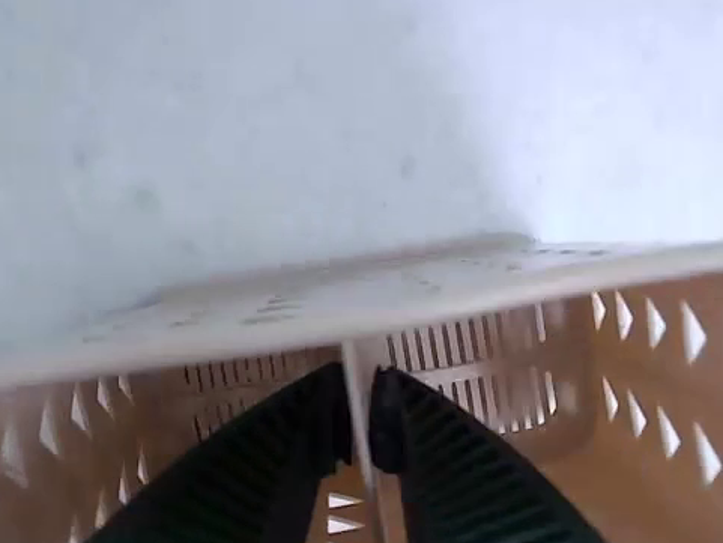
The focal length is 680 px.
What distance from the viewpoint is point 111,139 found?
8.95 inches

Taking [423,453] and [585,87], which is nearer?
[423,453]

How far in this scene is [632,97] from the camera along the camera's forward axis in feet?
0.769

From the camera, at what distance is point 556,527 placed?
3.44 inches

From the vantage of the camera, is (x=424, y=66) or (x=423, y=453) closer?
(x=423, y=453)

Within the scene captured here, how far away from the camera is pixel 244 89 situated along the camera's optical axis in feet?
0.750

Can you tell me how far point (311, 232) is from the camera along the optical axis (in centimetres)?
23.1

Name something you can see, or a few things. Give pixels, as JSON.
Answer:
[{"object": "cream perforated plastic basket", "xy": [498, 279]}, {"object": "thin inner partition", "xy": [366, 497]}]

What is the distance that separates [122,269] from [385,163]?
95 millimetres

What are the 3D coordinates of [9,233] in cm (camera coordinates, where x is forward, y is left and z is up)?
(22.7, 11.4, 1.2)

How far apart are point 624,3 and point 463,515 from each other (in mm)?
205

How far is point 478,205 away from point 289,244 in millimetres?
67

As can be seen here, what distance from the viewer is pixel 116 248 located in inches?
9.01

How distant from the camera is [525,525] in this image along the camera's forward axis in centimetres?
8.8

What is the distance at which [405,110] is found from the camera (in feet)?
0.758

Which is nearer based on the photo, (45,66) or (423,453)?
(423,453)

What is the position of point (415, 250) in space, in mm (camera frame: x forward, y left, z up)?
(234, -19, 7)

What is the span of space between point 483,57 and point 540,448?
0.439 feet
